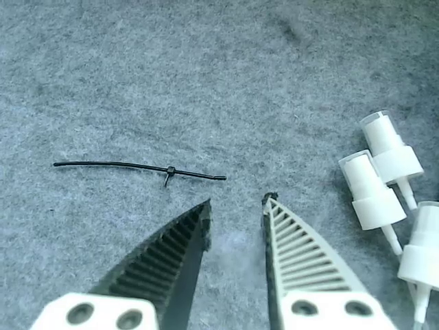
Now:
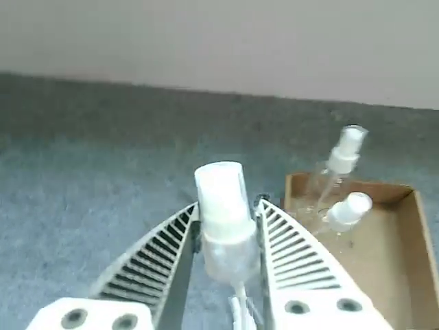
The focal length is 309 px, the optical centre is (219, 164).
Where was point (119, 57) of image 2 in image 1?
out of view
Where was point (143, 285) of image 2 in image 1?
on the gripper
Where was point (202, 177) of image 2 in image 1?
moved
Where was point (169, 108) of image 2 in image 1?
out of view
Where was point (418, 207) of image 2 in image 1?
out of view
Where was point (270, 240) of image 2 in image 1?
on the gripper
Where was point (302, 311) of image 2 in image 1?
on the gripper
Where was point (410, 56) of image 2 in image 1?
out of view
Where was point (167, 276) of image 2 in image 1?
on the gripper
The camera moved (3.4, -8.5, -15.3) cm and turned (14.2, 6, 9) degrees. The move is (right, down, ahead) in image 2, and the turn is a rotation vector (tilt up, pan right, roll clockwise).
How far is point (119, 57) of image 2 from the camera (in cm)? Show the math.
Match in image 1: out of view, so can't triangulate
Estimated depth: about 46.4 cm
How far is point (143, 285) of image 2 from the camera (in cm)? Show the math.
Match in image 1: it moves with the camera, so can't triangulate
Estimated depth: about 8.9 cm
